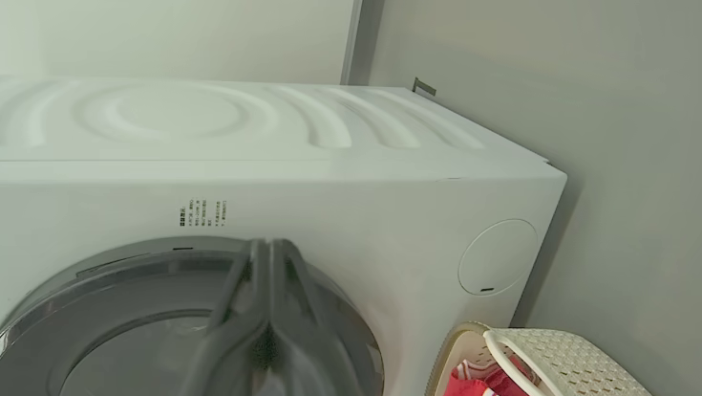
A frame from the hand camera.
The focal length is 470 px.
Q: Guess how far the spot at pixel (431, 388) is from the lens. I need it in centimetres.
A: roughly 51.8 cm
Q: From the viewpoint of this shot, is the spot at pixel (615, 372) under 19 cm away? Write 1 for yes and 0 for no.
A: 0
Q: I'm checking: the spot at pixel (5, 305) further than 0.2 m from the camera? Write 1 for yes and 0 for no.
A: 1
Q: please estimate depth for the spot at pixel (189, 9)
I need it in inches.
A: roughly 31.1 in
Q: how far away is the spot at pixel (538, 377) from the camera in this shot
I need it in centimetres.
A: roughly 44.9 cm
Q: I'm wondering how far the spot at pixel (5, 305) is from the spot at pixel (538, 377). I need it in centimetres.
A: roughly 45.6 cm
